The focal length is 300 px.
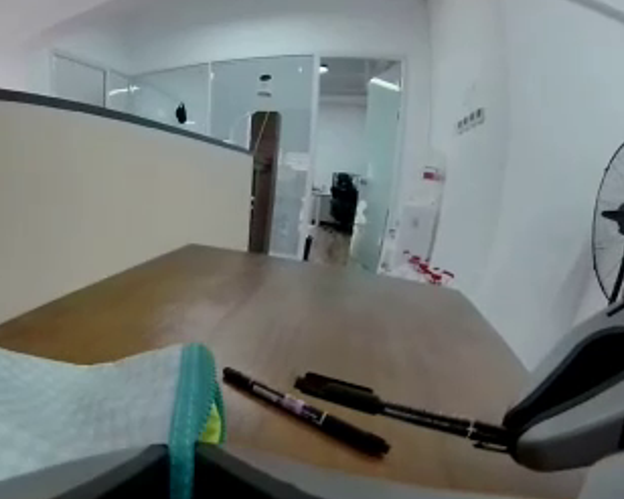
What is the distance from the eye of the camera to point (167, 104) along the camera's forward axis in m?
3.534

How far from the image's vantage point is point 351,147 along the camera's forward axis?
400.9 centimetres

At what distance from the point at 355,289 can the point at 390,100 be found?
11.978 ft

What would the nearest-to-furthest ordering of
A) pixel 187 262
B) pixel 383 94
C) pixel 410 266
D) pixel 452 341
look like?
1. pixel 452 341
2. pixel 187 262
3. pixel 410 266
4. pixel 383 94

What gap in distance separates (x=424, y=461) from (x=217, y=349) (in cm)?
19.7

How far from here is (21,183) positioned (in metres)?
0.235

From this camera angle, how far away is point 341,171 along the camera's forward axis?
4085 millimetres

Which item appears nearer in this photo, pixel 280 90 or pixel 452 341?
pixel 452 341

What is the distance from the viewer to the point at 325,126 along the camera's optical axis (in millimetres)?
3962

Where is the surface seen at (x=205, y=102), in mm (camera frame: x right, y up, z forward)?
(-1168, 1844, 3494)

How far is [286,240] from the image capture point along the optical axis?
12.093 ft

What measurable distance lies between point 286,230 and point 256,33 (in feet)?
7.591

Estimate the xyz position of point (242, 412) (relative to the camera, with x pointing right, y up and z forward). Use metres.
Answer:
(-0.044, -0.119, 0.201)

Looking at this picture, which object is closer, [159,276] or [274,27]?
[159,276]

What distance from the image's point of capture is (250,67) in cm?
339.6

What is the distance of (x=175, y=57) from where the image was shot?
3333 millimetres

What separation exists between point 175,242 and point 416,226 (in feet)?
7.992
